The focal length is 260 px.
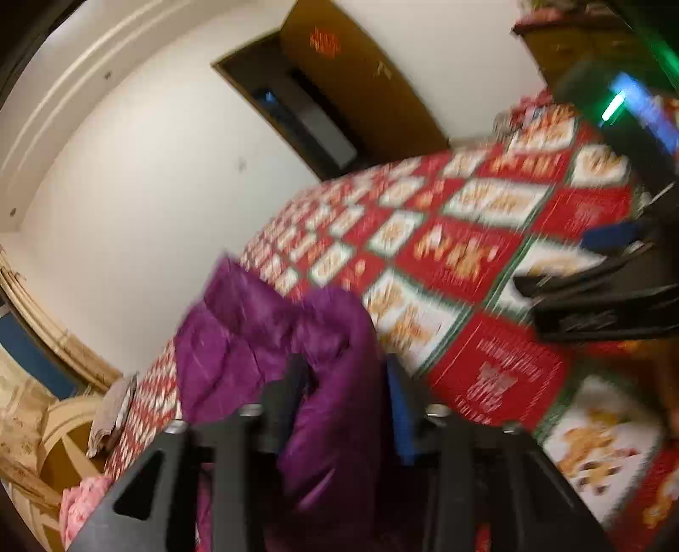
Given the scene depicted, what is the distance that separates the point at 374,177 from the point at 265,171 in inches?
68.25

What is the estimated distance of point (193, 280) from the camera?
1.94 meters

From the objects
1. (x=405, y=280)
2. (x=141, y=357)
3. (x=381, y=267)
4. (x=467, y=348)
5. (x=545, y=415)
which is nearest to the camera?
(x=545, y=415)

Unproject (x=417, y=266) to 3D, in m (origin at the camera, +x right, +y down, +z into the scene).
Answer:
(0.086, -0.030, 0.289)

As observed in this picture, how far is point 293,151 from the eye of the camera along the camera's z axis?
2.09 metres

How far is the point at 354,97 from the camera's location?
1992 mm

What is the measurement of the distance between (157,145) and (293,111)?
2.54 metres

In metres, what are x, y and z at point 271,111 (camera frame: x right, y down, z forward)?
(-1.066, -2.743, 3.169)

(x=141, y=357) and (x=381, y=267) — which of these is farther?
(x=141, y=357)

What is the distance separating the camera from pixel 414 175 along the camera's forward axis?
0.48 m

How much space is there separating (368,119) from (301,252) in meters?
2.31

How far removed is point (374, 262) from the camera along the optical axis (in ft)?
1.18

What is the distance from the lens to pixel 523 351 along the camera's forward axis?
141 mm

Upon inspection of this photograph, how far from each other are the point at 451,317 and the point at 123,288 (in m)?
2.43

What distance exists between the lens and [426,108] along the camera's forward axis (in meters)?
1.71

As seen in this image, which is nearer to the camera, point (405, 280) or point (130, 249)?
point (405, 280)

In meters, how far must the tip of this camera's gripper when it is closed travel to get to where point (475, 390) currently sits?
0.10

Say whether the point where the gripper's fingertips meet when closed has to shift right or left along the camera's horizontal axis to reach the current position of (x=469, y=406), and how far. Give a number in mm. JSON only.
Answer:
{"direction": "right", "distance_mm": 84}

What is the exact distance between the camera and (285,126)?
3333 mm

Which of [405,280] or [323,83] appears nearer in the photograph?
[405,280]

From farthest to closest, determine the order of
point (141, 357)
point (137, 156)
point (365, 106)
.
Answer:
point (365, 106)
point (141, 357)
point (137, 156)

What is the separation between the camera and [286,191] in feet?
7.07

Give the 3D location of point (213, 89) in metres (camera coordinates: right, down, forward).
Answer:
(-1.139, -1.799, 1.578)

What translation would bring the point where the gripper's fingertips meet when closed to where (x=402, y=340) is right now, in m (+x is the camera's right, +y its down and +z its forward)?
(0.055, 0.009, 0.101)

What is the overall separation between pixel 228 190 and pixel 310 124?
2.45 m

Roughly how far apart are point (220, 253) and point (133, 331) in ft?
3.60

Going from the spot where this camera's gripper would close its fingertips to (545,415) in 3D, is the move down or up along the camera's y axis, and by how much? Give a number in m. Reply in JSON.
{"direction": "down", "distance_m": 0.036}
